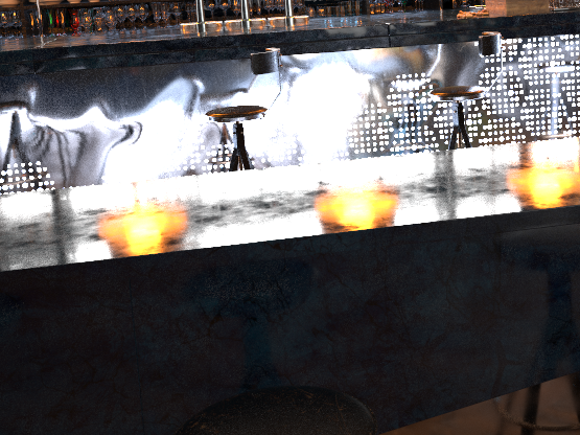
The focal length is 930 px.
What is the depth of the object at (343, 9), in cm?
864.1
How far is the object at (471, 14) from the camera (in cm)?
588.5
